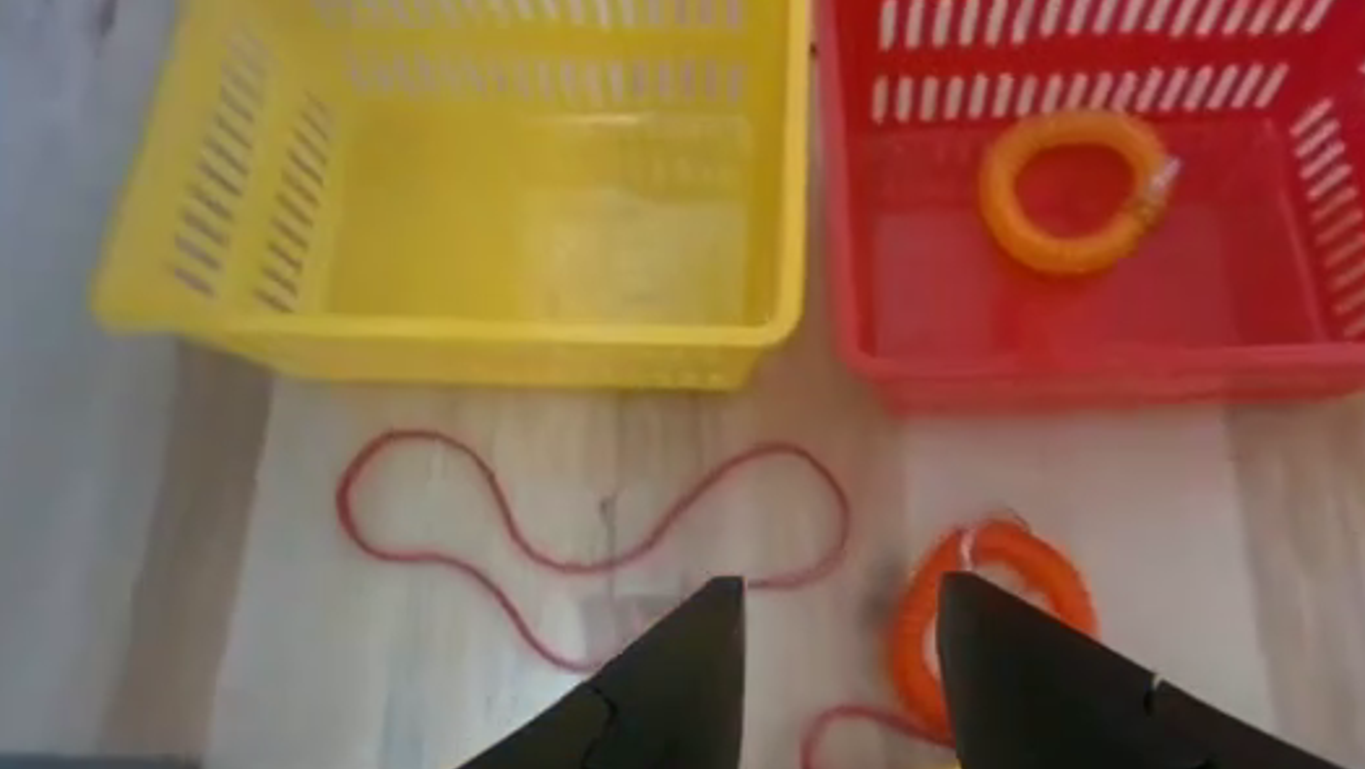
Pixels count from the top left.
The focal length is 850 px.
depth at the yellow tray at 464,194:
25 cm.
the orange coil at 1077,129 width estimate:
5 cm.
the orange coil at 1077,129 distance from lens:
24 cm.
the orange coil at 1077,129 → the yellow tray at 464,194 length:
18 cm.
